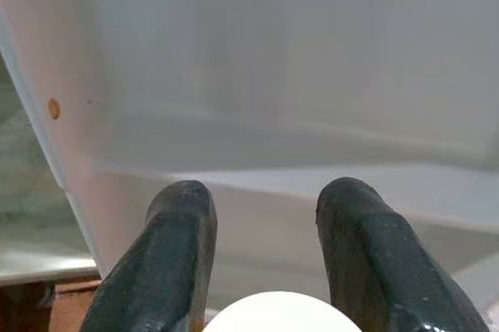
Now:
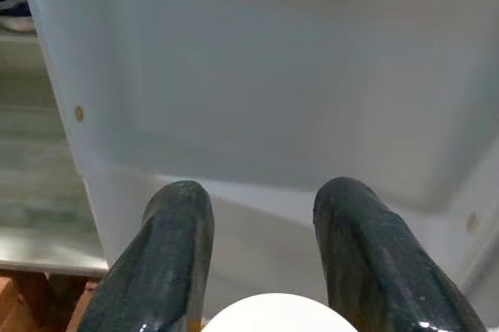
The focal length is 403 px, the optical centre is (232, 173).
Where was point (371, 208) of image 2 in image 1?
on the gripper
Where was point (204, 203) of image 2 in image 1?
on the gripper
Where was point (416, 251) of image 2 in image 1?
on the gripper
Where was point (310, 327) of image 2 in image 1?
on the gripper
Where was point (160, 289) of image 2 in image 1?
on the gripper
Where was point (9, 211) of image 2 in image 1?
out of view
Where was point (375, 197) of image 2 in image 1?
on the gripper
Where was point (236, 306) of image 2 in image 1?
on the gripper
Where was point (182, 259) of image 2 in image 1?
on the gripper
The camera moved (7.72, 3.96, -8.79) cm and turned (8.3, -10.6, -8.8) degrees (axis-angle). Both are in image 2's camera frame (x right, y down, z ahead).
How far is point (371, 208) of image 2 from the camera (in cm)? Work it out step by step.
Match in image 1: it moves with the camera, so can't triangulate
Depth by eye ≈ 7.8 cm
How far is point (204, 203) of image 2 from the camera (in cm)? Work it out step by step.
Match in image 1: it moves with the camera, so can't triangulate
Depth by eye ≈ 8.8 cm
